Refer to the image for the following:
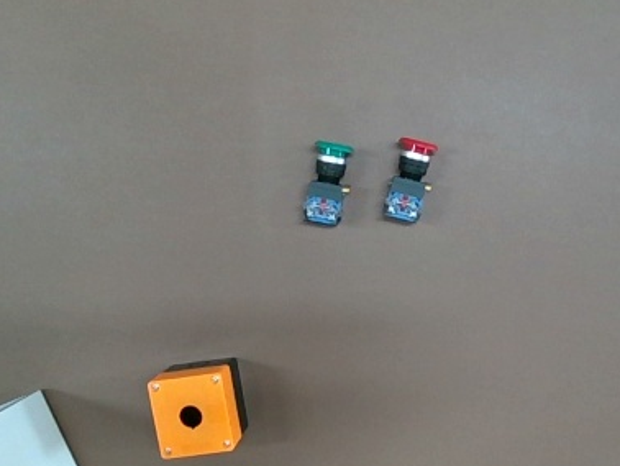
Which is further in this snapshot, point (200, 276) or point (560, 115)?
point (200, 276)

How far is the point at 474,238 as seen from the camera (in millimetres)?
626

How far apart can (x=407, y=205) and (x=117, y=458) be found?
41.0 cm

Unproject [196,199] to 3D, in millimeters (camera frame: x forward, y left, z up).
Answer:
(663, 112, 32)

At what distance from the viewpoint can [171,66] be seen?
65.8 centimetres

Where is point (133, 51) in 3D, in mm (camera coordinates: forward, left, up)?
(662, 170, 176)

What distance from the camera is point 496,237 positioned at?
62.3 centimetres

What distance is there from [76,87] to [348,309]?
0.349m

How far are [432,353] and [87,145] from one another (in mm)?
407

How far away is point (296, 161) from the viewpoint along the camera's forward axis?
64.6cm

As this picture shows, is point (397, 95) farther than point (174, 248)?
No

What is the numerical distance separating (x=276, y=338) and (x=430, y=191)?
0.218m

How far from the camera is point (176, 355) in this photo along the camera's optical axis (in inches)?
26.58

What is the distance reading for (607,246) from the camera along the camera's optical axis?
607mm

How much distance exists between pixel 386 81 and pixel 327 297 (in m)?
0.223

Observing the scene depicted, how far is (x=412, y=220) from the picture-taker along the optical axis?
61.2 centimetres

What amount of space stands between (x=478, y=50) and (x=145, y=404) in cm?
49.6

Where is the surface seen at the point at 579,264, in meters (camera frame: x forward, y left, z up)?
(0.612, -0.272, -0.032)

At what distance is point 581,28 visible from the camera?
598mm

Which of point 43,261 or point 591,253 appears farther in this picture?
point 43,261

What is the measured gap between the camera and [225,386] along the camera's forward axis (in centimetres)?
61.4
